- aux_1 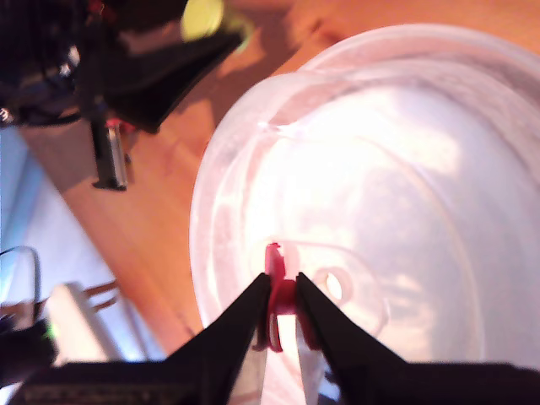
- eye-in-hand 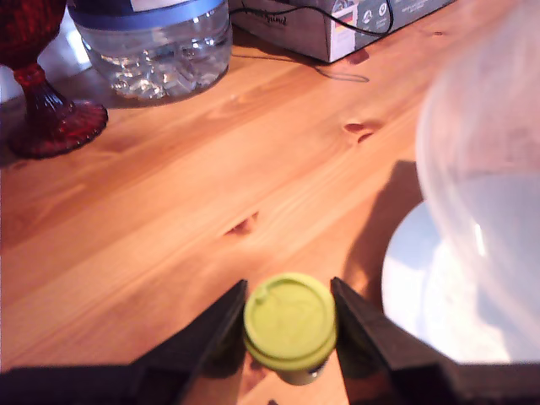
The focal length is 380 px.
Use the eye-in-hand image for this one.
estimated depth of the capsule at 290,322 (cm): 10.8
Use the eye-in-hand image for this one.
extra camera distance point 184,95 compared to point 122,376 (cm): 33.8
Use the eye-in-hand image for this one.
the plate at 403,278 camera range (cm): 20.8
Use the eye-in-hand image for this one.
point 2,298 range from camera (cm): 24.0
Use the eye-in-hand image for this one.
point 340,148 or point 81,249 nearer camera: point 81,249
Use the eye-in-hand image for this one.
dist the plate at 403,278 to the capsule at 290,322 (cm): 11.9
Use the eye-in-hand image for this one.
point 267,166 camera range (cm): 31.1
